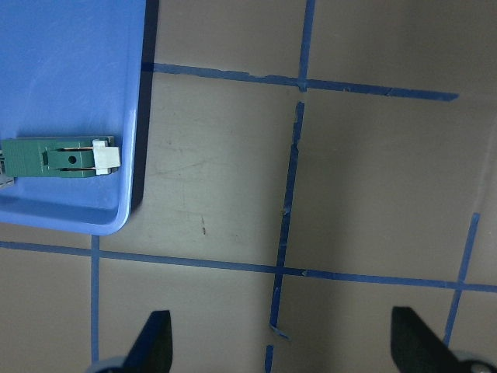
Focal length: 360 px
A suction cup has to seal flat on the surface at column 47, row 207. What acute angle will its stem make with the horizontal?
29 deg
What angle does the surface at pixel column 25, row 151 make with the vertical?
85 deg
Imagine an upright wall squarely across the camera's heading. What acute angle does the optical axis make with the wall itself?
13 deg
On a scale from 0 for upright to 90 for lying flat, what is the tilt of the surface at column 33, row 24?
89 deg
